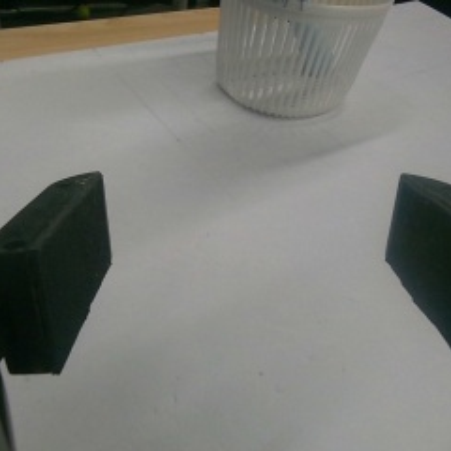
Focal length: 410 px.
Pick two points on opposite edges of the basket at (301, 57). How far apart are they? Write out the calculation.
Physical size: about 11.9 cm
Opposite edges: (217, 59), (363, 59)
Size in pixels = 363 - 217 = 146 px
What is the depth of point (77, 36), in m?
0.43
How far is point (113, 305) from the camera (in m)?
0.20
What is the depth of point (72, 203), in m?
0.09
